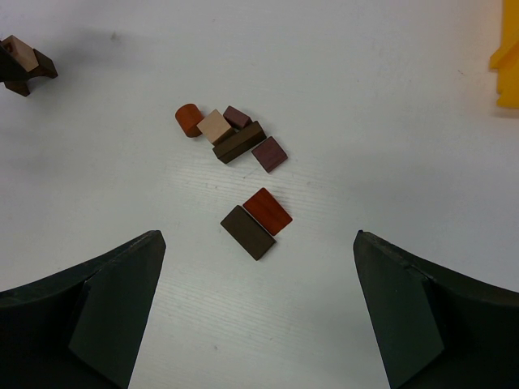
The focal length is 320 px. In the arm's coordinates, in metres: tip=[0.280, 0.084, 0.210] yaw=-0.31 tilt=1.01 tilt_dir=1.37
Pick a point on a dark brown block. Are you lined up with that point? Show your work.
Dark brown block: pixel (249, 234)
Spot straight below the gripper: (292, 239)
Gap right in the image: about -0.045 m
Gap up in the image: about 0.007 m
Image right, in the arm's axes = (cos(yaw), sin(yaw)) = (cos(-0.31), sin(-0.31)) = (0.952, -0.305)
Image up, in the arm's axes = (-sin(yaw), cos(yaw)) = (0.305, 0.952)
Move = gap right * image right + gap up * image up = -0.045 * (0.952, -0.305) + 0.007 * (0.305, 0.952) = (-0.041, 0.020) m
Target = tip + move = (0.280, 0.084) + (-0.041, 0.020) = (0.239, 0.104) m
Length of the move = sqrt((-0.041)^2 + 0.020^2) = 0.046 m
Lined up (within 0.02 m)? 0.046 >= 0.02, so no
